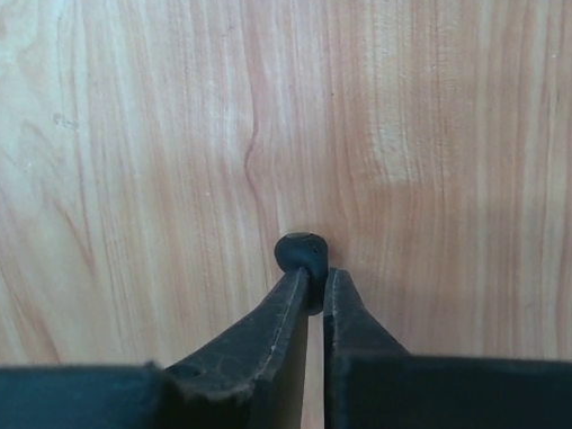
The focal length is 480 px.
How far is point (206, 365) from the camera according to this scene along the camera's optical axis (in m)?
0.078

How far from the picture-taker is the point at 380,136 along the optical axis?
0.148 meters

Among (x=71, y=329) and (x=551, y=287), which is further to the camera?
(x=71, y=329)

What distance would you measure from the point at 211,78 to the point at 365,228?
6.8cm

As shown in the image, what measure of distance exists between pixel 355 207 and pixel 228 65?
5.9 centimetres

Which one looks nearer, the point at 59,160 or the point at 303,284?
the point at 303,284

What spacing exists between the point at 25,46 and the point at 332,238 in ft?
0.378

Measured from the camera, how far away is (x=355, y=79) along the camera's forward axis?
0.145 meters

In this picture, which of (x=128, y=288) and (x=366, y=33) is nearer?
(x=366, y=33)

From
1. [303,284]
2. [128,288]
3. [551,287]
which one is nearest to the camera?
[303,284]

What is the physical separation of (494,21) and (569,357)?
11.2cm

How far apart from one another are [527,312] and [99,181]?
150 mm

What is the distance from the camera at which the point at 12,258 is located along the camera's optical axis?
0.182 m

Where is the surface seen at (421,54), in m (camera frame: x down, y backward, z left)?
(-0.047, -0.140, -0.040)

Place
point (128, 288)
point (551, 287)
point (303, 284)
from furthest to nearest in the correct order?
point (128, 288), point (551, 287), point (303, 284)

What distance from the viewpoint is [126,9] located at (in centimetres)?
15.3

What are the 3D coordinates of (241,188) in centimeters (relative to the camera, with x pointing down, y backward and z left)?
(-0.8, -16.0, 1.4)

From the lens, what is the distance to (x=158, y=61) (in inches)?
6.10

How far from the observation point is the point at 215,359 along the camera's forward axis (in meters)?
0.080

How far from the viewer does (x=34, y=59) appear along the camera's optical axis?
16.2 centimetres

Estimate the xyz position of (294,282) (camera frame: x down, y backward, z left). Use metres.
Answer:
(0.018, -0.128, -0.003)

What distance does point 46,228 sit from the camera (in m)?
0.176

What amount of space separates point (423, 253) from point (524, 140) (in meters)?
0.047
